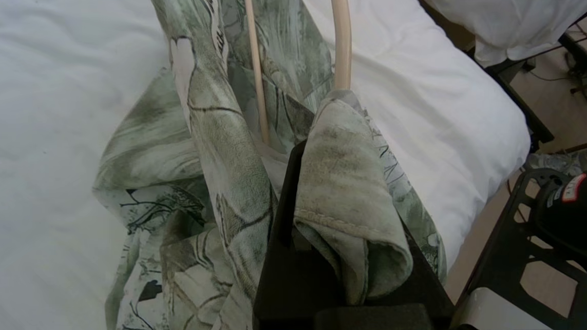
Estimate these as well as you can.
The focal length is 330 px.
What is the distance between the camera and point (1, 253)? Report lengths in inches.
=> 10.7 inches
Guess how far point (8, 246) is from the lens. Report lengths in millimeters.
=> 273 millimeters
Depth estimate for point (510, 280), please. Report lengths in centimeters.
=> 42.2 centimeters
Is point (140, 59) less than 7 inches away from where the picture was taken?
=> no
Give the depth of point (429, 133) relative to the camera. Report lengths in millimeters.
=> 434 millimeters
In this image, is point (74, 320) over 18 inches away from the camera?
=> no
